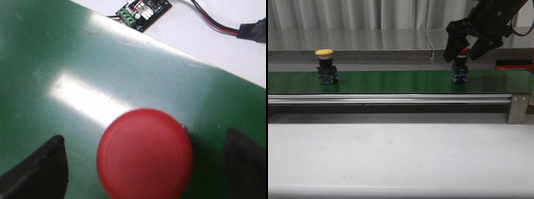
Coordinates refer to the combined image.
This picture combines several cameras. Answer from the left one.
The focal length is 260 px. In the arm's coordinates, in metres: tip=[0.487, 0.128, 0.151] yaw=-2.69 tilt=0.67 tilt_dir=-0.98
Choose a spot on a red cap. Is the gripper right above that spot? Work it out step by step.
Red cap: at (145, 159)
Where the gripper would land: (149, 153)
Gap right in the image ≈ 0.000 m
Gap up in the image ≈ -0.003 m
Image right, in the arm's axes = (cos(yaw), sin(yaw)) = (cos(-2.69), sin(-2.69)) = (-0.900, -0.436)
Image up, in the arm's axes = (-sin(yaw), cos(yaw)) = (0.436, -0.900)
Move = gap right * image right + gap up * image up = 0.000 * (-0.900, -0.436) + (-0.003) * (0.436, -0.900) = (-0.001, 0.003) m
Target = tip + move = (0.487, 0.128) + (-0.001, 0.003) = (0.486, 0.131) m
Distance to move = sqrt((-0.001)^2 + 0.003^2) = 0.003 m
Lined up (within 0.02 m)? 0.003 < 0.02, so yes
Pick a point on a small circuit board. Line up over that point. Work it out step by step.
Small circuit board: at (144, 7)
Where the gripper would land: (149, 153)
Gap right in the image ≈ -0.014 m
Gap up in the image ≈ 0.148 m
Image right, in the arm's axes = (cos(yaw), sin(yaw)) = (cos(-2.69), sin(-2.69)) = (-0.900, -0.436)
Image up, in the arm's axes = (-sin(yaw), cos(yaw)) = (0.436, -0.900)
Move = gap right * image right + gap up * image up = -0.014 * (-0.900, -0.436) + 0.148 * (0.436, -0.900) = (0.077, -0.127) m
Target = tip + move = (0.487, 0.128) + (0.077, -0.127) = (0.564, 0.001) m
Distance to move = sqrt(0.077^2 + (-0.127)^2) = 0.149 m
Lined up already (within 0.02 m)? 0.149 >= 0.02, so no
